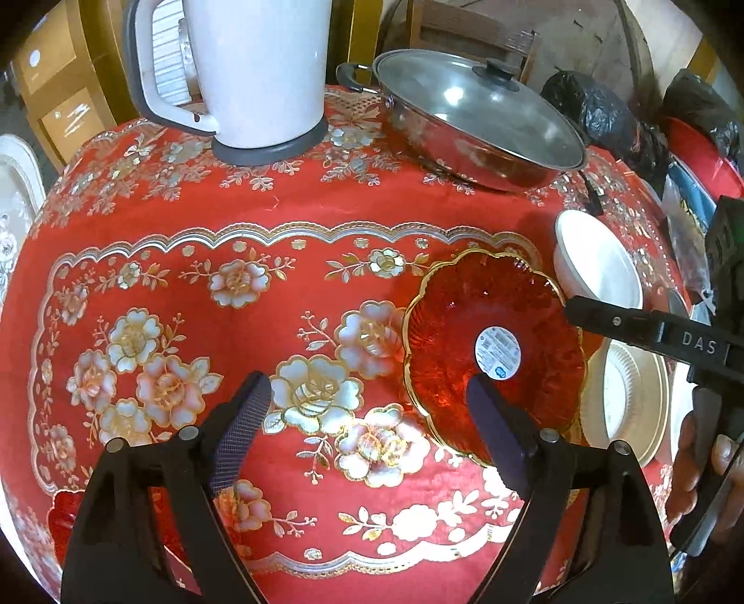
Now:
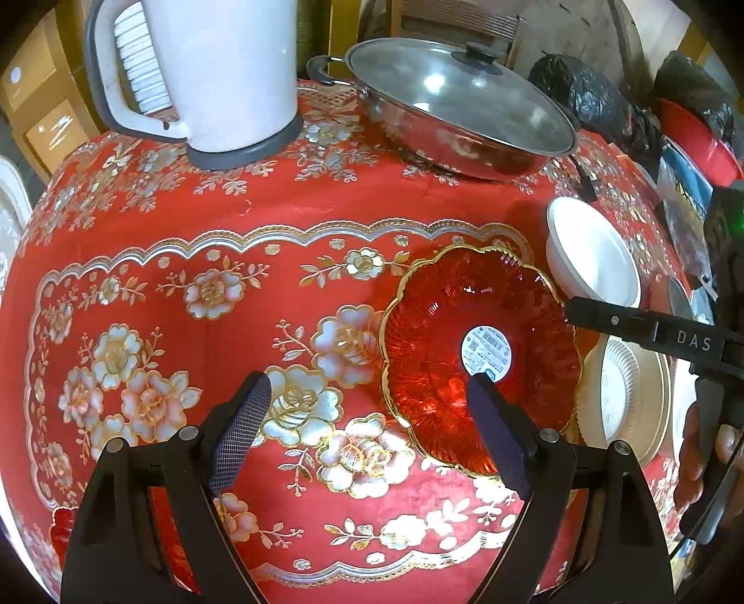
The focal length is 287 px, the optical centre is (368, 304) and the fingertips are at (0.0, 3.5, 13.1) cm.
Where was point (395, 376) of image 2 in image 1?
[415, 368]
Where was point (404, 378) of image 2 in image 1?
[423, 371]
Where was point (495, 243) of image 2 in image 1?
[507, 250]
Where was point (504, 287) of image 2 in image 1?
[516, 291]
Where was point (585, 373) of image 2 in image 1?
[588, 374]
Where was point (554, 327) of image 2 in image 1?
[561, 330]
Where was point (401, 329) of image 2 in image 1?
[422, 325]
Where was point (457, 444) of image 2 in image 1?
[469, 436]
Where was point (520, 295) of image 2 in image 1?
[530, 299]
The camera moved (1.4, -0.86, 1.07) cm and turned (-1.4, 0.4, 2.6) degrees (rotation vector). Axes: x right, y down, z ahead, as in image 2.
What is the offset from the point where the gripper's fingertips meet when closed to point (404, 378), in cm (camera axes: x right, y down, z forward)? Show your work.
Match in image 1: (423, 371)
Lens distortion: small
Without the rotation = (423, 371) rotated by (1.4, -0.4, -2.6) degrees = (423, 361)
Shift in x = 423 - 404 = 19 px
Pixels from centre = 423 - 368 = 55 px
Depth = (focal length × move right - pixels from centre × move ahead) / shift = (287 × 1.4 - 55 × 1.07) / 19 = (401.8 - 58.85) / 19 = 342.95 / 19 = 18.1 cm
Right of the camera = (x - centre x) × depth / focal length = (404 - 368) × 18.1 / 287 = 2.3 cm
Down from the camera = (y - centre y) × depth / focal length = (378 - 304) × 18.1 / 287 = 4.7 cm
Offset = (right, down, depth) - fingertips = (2.3, 4.7, 18.1) - (0.0, 3.5, 13.1) = (2.3, 1.2, 5.0) cm
Between the fingers? no
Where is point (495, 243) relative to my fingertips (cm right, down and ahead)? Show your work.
Match in image 1: (507, 250)
Lens distortion: too large to triangulate
Estimated depth ≈ 23.8 cm
Right of the camera ≈ 11.5 cm
Down from the camera ≈ -5.5 cm
Offset = (right, down, depth) - fingertips = (11.5, -5.5, 23.8) - (0.0, 3.5, 13.1) = (11.5, -9.0, 10.7) cm
Between the fingers? no
